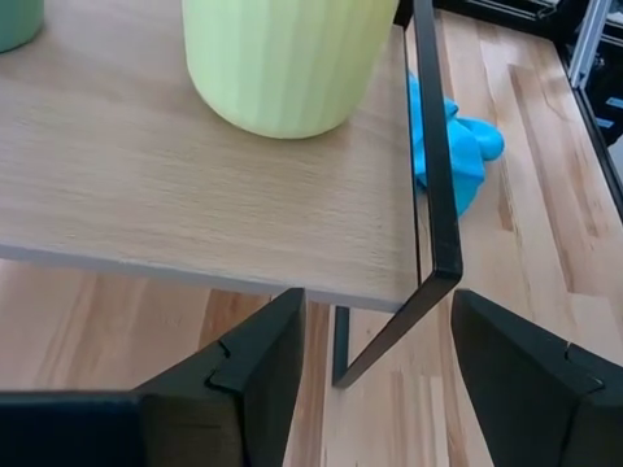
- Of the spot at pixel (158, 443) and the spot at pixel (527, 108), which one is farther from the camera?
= spot at pixel (527, 108)
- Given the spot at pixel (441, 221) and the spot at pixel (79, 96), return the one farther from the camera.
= spot at pixel (79, 96)
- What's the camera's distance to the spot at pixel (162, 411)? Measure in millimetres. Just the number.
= 39
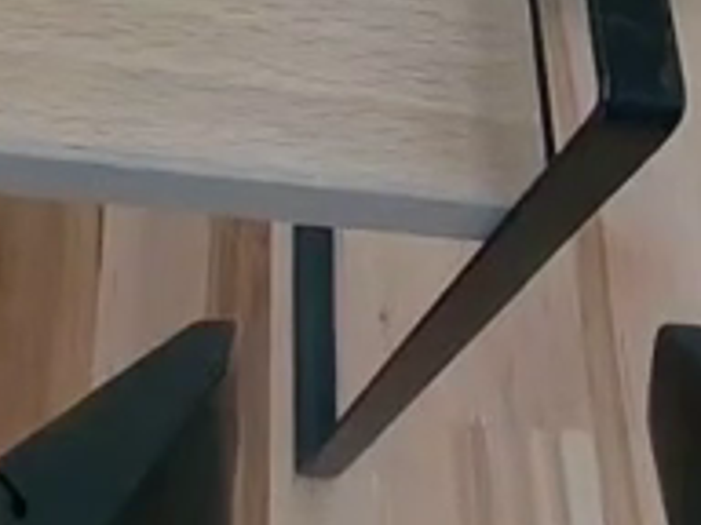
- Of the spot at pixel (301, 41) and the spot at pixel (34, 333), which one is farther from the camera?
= spot at pixel (34, 333)
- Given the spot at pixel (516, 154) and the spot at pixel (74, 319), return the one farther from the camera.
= spot at pixel (74, 319)
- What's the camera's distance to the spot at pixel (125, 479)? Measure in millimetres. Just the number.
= 74
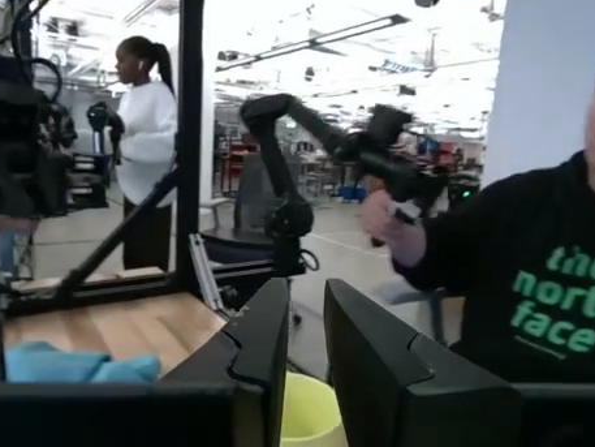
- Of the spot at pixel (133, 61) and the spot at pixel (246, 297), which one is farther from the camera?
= spot at pixel (133, 61)
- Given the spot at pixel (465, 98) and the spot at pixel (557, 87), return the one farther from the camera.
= spot at pixel (465, 98)
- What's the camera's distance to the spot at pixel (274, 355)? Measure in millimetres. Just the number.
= 67
